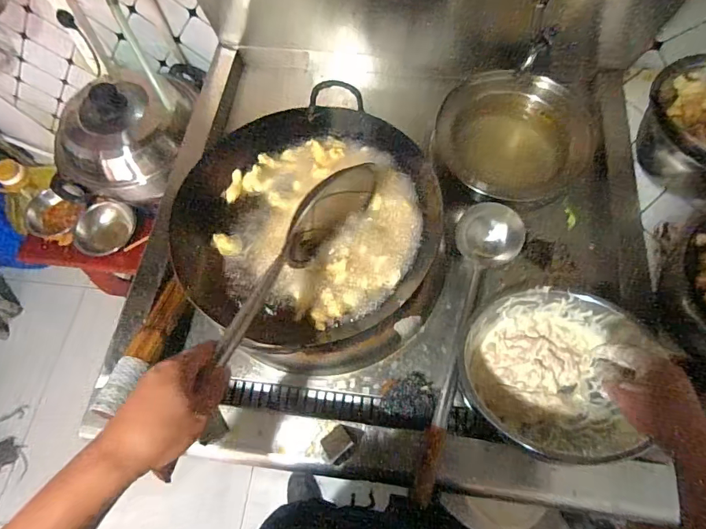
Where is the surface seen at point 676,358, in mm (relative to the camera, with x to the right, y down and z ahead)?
(522, 152, 644)

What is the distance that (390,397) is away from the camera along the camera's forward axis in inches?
27.05

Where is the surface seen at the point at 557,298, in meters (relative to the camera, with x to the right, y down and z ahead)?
(0.337, 0.056, 0.665)

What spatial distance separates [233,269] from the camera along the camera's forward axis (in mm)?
659

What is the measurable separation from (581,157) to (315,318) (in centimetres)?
64.4

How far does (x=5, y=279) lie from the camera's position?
62.03 inches

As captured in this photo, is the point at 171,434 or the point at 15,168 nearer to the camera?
the point at 171,434

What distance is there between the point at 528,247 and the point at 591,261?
0.11 m

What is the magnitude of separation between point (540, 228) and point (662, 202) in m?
0.22

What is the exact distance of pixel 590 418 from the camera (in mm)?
607

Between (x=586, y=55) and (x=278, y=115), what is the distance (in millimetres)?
706

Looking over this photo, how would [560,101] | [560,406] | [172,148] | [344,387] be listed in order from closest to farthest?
[560,406] → [344,387] → [560,101] → [172,148]

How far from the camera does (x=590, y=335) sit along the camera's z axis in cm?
66.1

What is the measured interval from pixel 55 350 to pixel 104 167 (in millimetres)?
978

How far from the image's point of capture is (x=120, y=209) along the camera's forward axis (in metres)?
1.15

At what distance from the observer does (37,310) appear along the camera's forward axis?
162.2 cm

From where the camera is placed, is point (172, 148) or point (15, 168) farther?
point (15, 168)

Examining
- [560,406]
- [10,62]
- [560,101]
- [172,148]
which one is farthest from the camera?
[10,62]

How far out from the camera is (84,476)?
32.0 centimetres

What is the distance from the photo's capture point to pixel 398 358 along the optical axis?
0.72 m

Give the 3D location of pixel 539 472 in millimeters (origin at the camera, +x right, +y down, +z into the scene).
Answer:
(277, 308, 597)

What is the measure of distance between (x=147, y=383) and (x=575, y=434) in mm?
572

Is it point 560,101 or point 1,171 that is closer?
point 560,101
